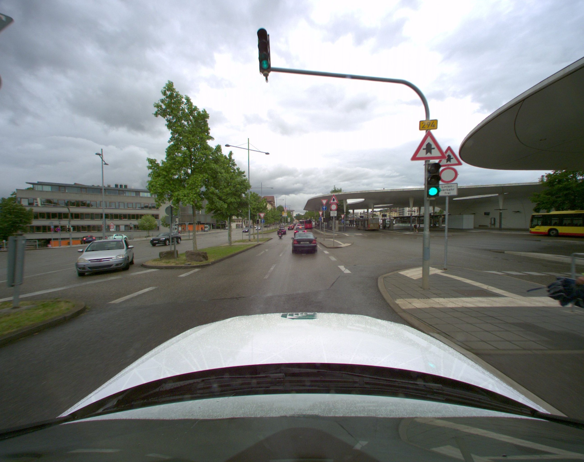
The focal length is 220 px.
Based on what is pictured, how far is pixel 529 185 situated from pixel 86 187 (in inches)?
3752

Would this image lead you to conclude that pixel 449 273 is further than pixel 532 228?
No

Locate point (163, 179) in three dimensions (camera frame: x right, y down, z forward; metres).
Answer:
(-6.72, -2.51, 11.07)

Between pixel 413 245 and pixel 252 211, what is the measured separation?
20.3 meters

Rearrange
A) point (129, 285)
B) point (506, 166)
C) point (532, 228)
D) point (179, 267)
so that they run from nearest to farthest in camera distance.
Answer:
1. point (129, 285)
2. point (179, 267)
3. point (506, 166)
4. point (532, 228)

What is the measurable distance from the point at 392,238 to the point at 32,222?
45.4 meters

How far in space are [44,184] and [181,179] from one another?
7275 cm

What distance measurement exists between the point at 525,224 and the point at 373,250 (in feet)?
168

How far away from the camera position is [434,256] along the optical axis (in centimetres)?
1167

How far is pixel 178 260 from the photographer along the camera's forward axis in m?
11.1

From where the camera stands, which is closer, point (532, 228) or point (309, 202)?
point (532, 228)

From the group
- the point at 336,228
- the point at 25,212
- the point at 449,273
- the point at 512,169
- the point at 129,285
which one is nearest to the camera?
the point at 129,285

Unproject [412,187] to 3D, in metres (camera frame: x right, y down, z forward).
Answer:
(20.44, -7.34, 38.34)

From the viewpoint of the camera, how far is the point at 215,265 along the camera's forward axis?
33.1 feet

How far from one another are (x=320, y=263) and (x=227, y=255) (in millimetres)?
6210

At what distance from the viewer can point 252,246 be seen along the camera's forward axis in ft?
64.8

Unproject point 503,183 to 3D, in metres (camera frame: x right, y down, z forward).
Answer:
(31.91, -6.97, 33.68)

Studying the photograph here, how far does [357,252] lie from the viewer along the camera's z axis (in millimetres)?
14087

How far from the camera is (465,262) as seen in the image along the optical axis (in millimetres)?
10075

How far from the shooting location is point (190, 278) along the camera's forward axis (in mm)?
7294

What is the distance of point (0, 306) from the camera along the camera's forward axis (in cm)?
473

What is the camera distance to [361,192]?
136 feet

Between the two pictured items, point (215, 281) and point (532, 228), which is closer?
point (215, 281)
